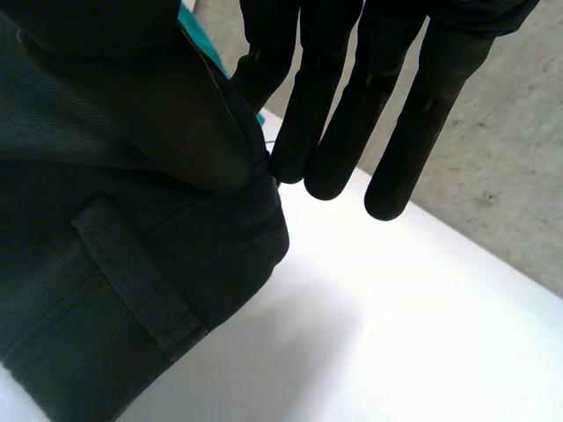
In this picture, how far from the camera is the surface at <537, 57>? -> 0.50 m
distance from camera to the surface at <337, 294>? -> 0.31 m
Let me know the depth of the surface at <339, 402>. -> 0.23 m
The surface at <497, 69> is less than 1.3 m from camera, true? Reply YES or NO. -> YES
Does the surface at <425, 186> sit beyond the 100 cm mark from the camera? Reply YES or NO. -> NO
